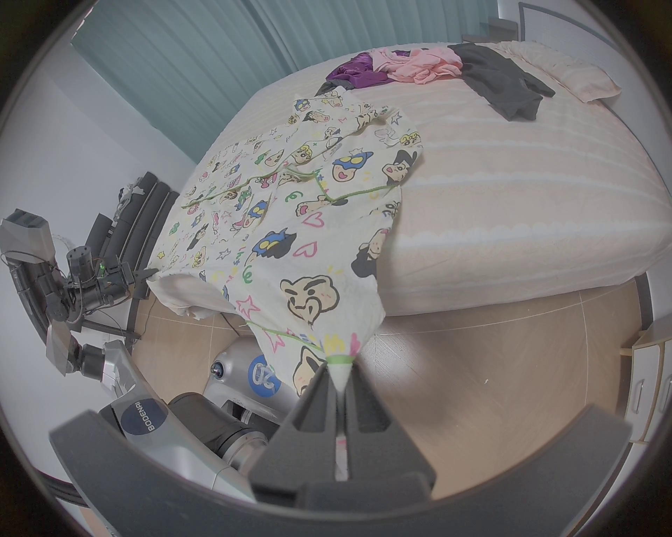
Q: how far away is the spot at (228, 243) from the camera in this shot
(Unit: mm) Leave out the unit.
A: 219
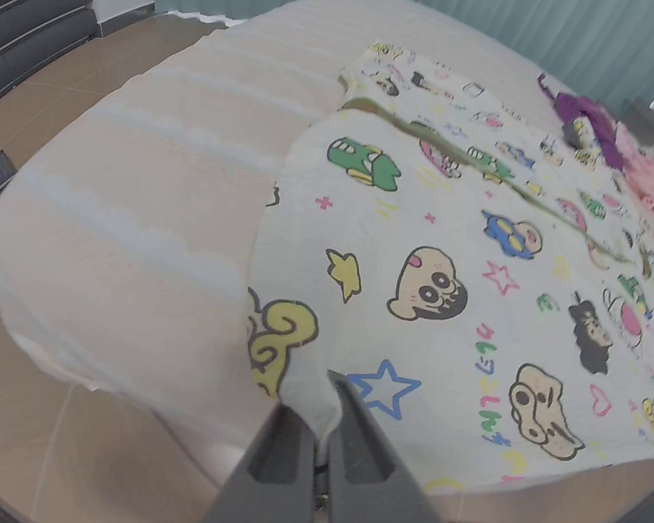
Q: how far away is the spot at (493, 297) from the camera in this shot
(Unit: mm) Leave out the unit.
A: 135
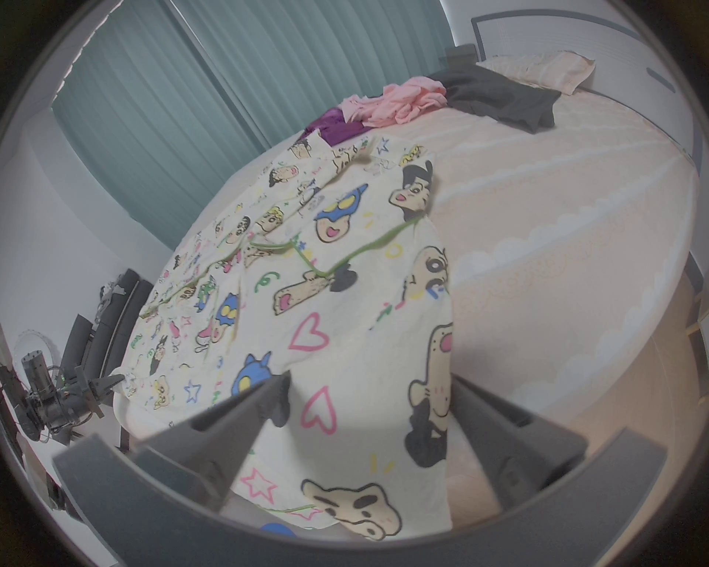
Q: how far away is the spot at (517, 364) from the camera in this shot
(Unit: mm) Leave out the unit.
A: 66
